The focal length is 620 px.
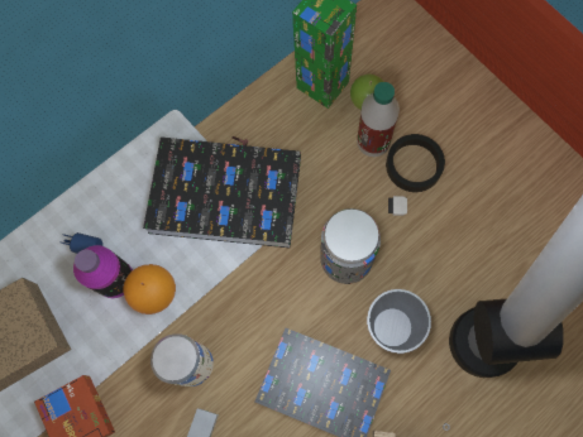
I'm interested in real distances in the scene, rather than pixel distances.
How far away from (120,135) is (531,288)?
1632 millimetres

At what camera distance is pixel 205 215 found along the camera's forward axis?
986 mm

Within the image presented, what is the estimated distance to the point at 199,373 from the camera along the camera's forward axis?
0.859 meters

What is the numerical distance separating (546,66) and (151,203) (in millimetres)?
659

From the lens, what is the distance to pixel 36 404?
91.2 cm

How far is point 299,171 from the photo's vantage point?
103.4 centimetres

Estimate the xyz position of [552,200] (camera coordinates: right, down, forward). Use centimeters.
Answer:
(43.5, -3.1, 100.7)

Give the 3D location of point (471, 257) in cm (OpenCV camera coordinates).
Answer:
(29.1, 6.2, 98.4)

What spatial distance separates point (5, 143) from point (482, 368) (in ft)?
5.567

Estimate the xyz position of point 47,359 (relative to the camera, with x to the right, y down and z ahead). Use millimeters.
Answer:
(-360, 209, 937)

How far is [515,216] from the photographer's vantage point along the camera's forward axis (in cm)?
100.1

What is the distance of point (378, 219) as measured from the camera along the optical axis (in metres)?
1.008

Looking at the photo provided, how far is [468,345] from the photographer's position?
0.908 meters

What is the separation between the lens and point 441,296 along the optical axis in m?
0.967

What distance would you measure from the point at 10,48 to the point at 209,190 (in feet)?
4.831

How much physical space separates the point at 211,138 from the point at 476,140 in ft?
1.477

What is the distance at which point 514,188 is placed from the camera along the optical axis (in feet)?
3.332
